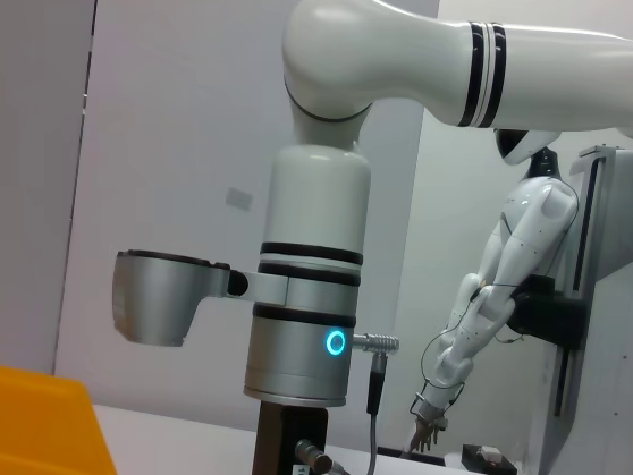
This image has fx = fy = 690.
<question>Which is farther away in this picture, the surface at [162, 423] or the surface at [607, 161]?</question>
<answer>the surface at [607, 161]</answer>
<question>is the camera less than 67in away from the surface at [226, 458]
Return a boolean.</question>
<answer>true</answer>
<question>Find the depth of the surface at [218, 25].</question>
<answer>roughly 32.2in</answer>
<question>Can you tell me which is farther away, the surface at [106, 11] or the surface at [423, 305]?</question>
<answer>the surface at [423, 305]</answer>
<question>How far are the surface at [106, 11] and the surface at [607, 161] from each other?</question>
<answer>roughly 62.7in</answer>
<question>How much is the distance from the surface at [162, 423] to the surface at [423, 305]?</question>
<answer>roughly 78.4in</answer>
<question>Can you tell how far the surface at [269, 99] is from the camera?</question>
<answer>roughly 32.1in</answer>
